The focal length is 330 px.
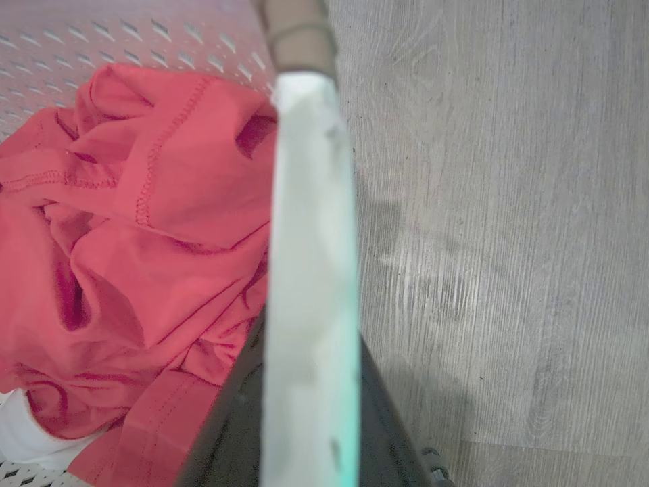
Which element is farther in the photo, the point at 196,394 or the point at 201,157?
the point at 196,394

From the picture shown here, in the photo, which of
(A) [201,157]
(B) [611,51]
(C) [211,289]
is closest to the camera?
(A) [201,157]

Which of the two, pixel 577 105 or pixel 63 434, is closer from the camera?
pixel 63 434

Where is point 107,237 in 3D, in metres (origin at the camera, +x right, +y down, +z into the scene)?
(-0.093, -0.002, 0.136)

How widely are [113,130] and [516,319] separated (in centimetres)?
38.2

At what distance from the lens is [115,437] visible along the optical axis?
0.486 feet

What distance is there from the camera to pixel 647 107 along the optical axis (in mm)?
348

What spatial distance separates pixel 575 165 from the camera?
35.3cm

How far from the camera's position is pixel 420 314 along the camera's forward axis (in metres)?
0.357

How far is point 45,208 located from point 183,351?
0.094m

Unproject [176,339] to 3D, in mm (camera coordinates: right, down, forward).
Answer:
(-68, 44, 147)

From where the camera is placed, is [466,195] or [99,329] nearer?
[99,329]

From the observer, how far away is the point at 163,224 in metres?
0.122

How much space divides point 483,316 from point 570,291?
9.2 centimetres

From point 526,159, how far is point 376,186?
6.07 inches

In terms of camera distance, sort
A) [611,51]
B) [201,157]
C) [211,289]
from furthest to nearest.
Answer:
[611,51] → [211,289] → [201,157]

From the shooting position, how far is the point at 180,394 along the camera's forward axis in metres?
0.145

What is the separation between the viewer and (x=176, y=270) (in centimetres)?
13.5

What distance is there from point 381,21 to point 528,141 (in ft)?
0.663

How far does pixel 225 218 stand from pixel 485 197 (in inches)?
12.17

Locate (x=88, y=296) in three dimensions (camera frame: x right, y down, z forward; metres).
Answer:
(-0.106, 0.024, 0.141)

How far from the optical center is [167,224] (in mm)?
122

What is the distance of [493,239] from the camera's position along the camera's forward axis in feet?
1.170
